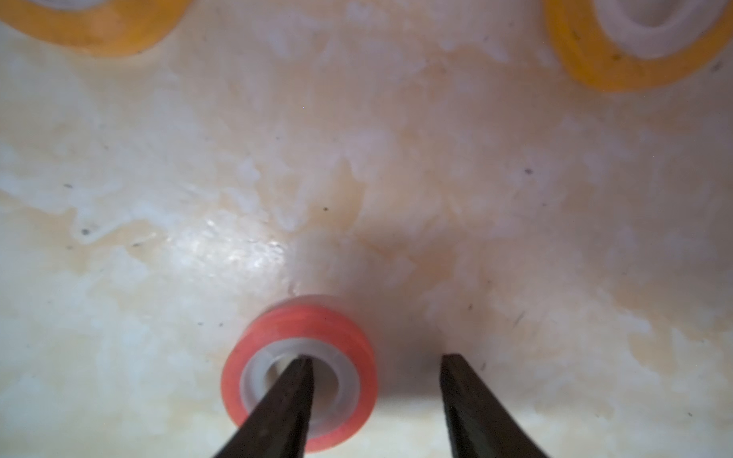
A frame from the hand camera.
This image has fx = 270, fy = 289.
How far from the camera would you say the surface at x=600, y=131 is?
around 0.086 m

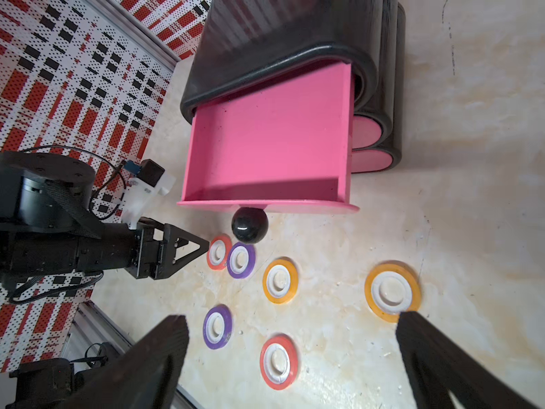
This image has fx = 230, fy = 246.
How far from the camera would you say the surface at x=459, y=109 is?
around 0.248 m

